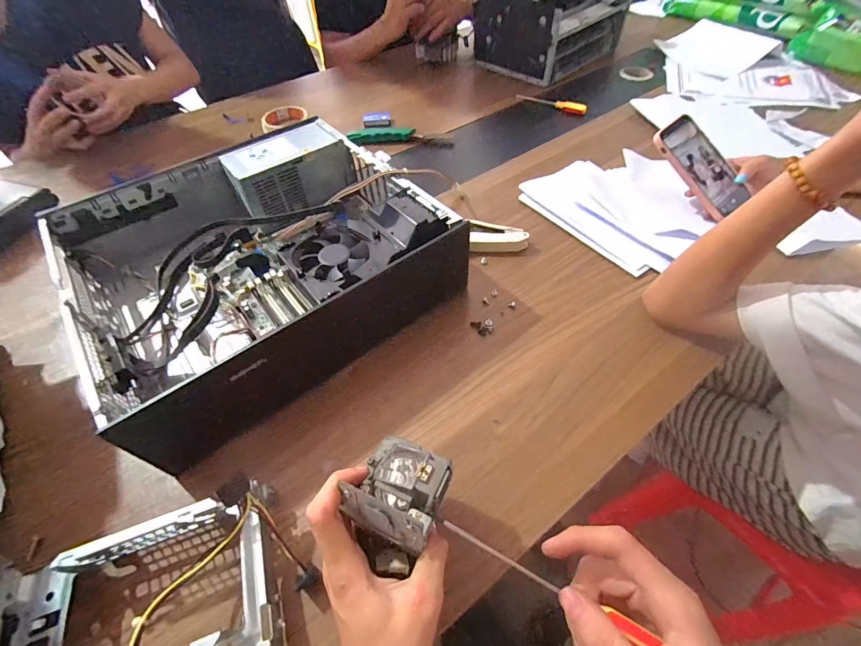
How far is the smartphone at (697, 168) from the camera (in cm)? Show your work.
Opposite edges: (670, 123), (735, 209)
Physical size across the line of sight ≈ 15.0 cm
Size in pixels = sqrt((735 - 670)^2 + (209 - 123)^2) = 108 px
Focal length ≈ 390 px
Distance = focal length * physical size / size in pixels = 390 * 15.0 / 108 = 54.2 cm
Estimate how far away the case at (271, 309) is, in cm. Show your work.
Opposite edges: (76, 364), (468, 224)
Physical size across the line of sight ≈ 50.8 cm
Size in pixels = sqrt((468 - 76)^2 + (364 - 224)^2) = 416 px
Distance = focal length * physical size / size in pixels = 390 * 50.8 / 416 = 47.6 cm
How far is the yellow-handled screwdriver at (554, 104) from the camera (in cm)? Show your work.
Opposite edges: (515, 96), (587, 110)
Physical size across the line of sight ≈ 14.5 cm
Size in pixels = sqrt((587 - 515)^2 + (110 - 96)^2) = 73 px
Distance = focal length * physical size / size in pixels = 390 * 14.5 / 73 = 77.5 cm
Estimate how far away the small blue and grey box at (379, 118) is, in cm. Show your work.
Opposite edges: (361, 120), (392, 119)
Physical size across the line of sight ≈ 6.0 cm
Size in pixels = sqrt((392 - 361)^2 + (120 - 119)^2) = 31 px
Distance = focal length * physical size / size in pixels = 390 * 6.0 / 31 = 75.5 cm
